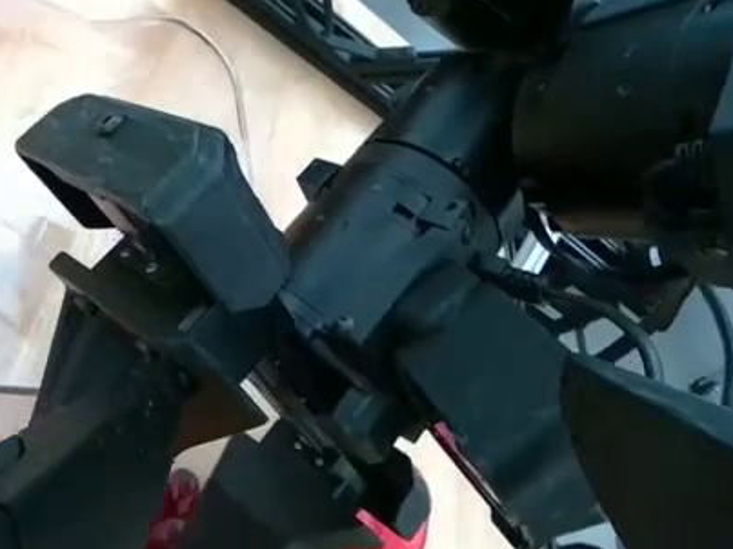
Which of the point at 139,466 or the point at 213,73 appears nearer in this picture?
the point at 139,466

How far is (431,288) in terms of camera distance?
0.480 feet

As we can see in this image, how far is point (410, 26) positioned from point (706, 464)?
53.6 cm

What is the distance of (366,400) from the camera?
0.484 feet

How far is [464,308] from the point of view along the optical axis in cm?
14.3

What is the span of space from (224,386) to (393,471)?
93 millimetres

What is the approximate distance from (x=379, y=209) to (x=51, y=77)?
25.2 centimetres

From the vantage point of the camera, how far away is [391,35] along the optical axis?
0.533 m

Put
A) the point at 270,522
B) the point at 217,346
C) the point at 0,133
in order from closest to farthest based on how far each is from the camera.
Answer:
1. the point at 217,346
2. the point at 270,522
3. the point at 0,133

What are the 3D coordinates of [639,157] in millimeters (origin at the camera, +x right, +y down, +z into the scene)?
(59, -25, 133)

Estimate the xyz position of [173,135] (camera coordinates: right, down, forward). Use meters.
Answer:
(-0.032, -0.023, 0.094)

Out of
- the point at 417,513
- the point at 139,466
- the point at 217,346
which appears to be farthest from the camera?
the point at 417,513

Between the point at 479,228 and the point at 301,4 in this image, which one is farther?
the point at 301,4

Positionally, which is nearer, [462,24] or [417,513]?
[462,24]

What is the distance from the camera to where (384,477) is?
0.193 m

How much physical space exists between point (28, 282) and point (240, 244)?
0.198 metres

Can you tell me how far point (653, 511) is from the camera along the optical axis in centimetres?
8.6

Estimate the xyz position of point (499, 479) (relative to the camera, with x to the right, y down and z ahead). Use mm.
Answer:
(26, 41, 121)

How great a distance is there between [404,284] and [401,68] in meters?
0.366

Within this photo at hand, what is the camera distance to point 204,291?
0.111 m

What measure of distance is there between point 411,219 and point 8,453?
11.0 centimetres

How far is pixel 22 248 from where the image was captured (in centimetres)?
25.6

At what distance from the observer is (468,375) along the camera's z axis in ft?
0.437
